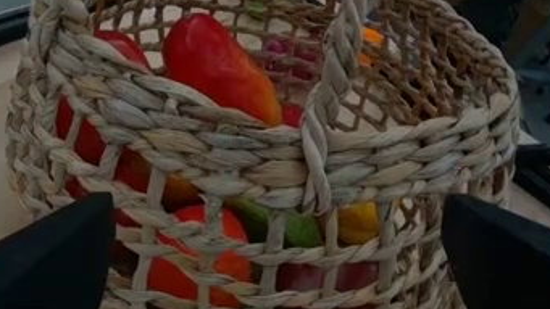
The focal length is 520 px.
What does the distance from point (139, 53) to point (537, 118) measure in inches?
154.19

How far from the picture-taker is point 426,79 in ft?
1.217

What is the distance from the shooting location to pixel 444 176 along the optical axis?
21.2 cm

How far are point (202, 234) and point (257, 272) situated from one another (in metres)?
0.033

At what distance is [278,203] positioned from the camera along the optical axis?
18.3 cm

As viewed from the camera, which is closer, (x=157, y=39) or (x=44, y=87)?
(x=44, y=87)

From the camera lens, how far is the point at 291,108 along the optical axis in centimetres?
43.4

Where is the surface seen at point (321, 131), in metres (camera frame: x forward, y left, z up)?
(0.181, -0.016, 0.008)

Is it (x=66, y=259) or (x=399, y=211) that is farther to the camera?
(x=399, y=211)

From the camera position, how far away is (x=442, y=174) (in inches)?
8.34

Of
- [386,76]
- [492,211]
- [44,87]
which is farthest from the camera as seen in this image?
[386,76]

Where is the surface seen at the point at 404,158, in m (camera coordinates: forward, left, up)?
(0.202, -0.049, -0.001)

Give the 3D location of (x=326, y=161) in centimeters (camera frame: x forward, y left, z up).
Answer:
(18.6, -1.8, -0.2)

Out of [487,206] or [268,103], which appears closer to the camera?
[487,206]

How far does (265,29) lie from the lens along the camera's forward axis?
18.09 inches

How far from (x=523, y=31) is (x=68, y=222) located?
9.497 ft

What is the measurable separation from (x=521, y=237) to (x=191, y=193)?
14.0cm

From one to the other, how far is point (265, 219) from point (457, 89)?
189 millimetres

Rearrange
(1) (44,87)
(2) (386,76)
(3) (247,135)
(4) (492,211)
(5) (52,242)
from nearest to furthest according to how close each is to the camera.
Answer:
(5) (52,242), (4) (492,211), (3) (247,135), (1) (44,87), (2) (386,76)

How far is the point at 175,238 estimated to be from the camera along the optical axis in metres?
0.199

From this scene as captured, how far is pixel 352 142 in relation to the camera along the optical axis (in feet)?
0.621

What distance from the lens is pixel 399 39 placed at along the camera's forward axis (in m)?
0.391

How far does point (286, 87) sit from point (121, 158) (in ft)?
0.964
